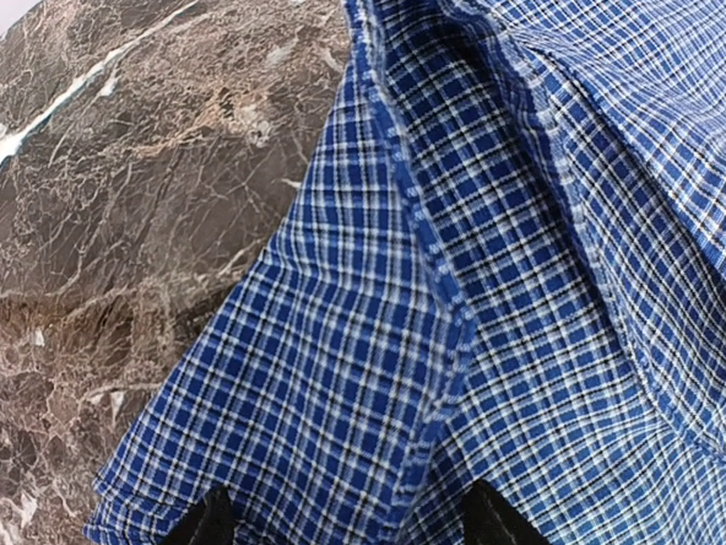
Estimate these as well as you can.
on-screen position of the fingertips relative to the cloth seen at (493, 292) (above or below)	Below.
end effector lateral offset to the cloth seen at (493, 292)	Right 3.3 cm.
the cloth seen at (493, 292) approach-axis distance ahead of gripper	2.1 cm.
